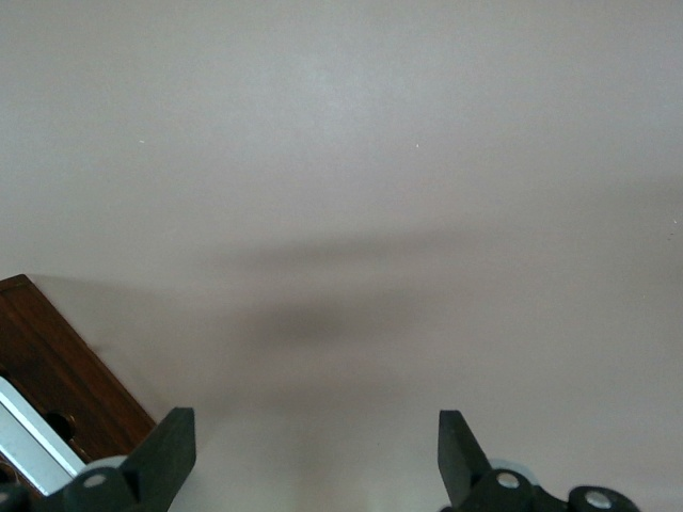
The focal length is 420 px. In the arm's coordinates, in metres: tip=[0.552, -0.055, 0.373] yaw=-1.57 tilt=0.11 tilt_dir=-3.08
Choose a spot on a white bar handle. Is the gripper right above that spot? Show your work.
White bar handle: pixel (32, 444)
Spot straight below the gripper: (331, 224)
Offset right in the picture ≈ -0.299 m
Offset up in the picture ≈ -0.192 m
Picture right, in the arm's axes = (cos(yaw), sin(yaw)) = (cos(-1.57), sin(-1.57)) = (0.001, -1.000)
Picture up, in the arm's axes = (-sin(yaw), cos(yaw)) = (1.000, 0.001)
Move = offset right × picture right + offset up × picture up = -0.299 × (0.001, -1.000) + (-0.192) × (1.000, 0.001) = (-0.192, 0.299) m
New position = tip + move = (0.552, -0.055) + (-0.192, 0.299) = (0.360, 0.244) m
Distance to move = √((-0.192)² + 0.299²) = 0.355 m
Lined up (within 0.02 m)? 0.355 ≥ 0.02, so no
